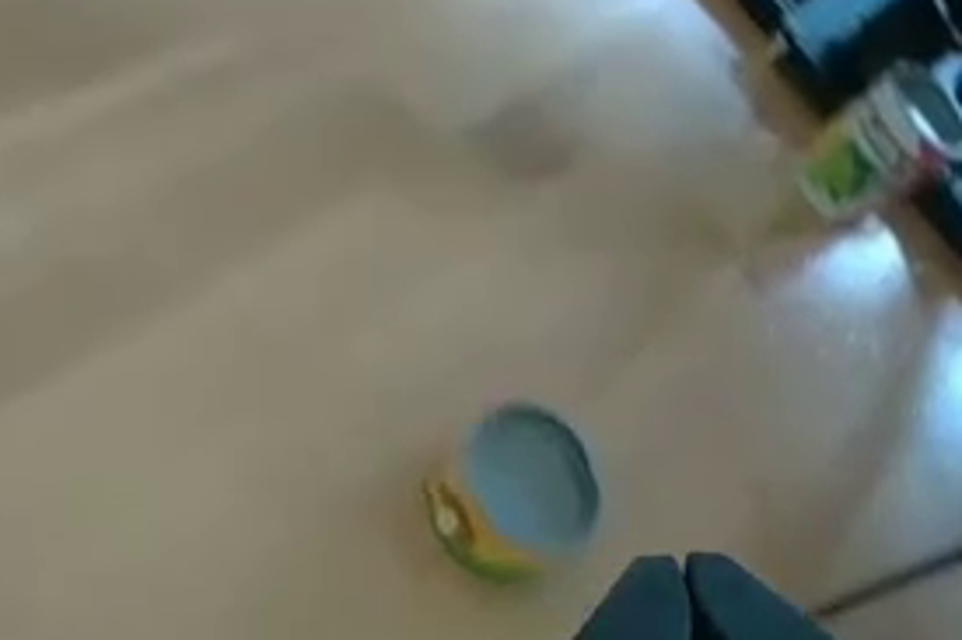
The real width of the can at (508,487) is roughly 7.2 cm.
